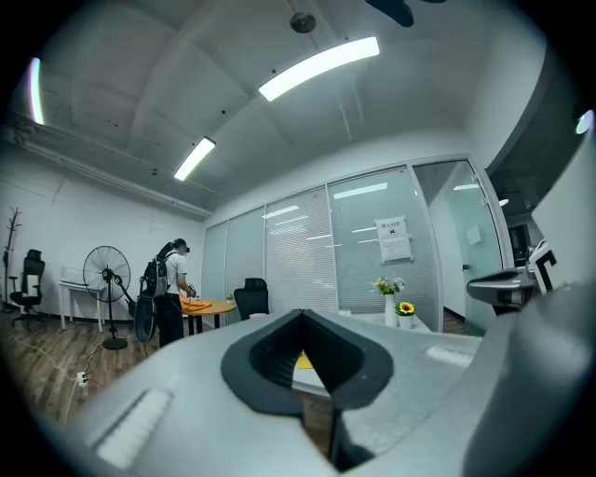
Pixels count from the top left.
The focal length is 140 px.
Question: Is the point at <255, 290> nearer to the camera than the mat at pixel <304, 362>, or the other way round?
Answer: The mat at pixel <304, 362> is closer to the camera.

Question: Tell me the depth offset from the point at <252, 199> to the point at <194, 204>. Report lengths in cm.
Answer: It's 64 cm farther away.

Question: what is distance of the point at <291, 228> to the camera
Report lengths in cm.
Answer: Roughly 197 cm from the viewpoint.

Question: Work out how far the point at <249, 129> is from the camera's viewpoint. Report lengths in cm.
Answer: The point at <249, 129> sits about 201 cm away.

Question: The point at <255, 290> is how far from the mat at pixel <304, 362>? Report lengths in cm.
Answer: I'd say 139 cm.

